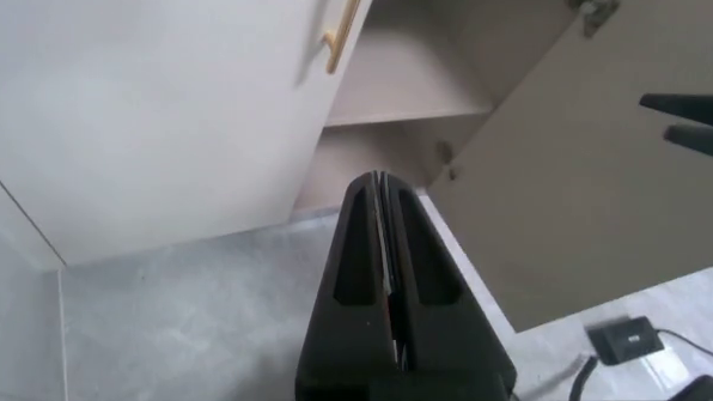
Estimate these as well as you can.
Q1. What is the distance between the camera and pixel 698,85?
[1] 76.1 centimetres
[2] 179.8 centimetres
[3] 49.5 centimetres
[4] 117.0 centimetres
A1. 3

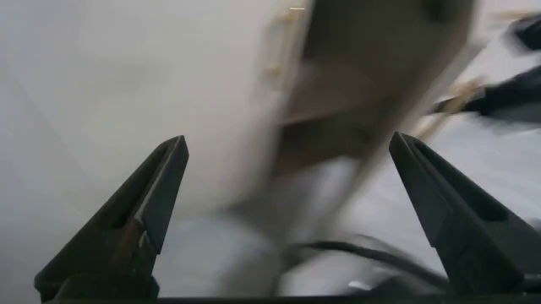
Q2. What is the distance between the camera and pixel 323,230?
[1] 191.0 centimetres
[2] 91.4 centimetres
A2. 2

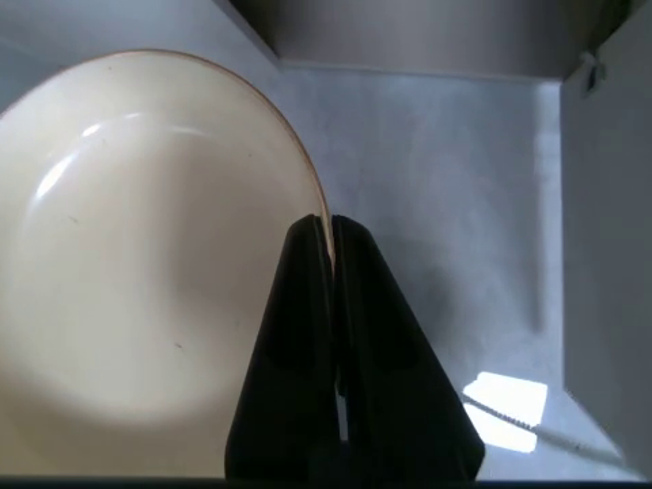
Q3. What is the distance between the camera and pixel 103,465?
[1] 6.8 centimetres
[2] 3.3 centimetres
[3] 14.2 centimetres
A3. 3

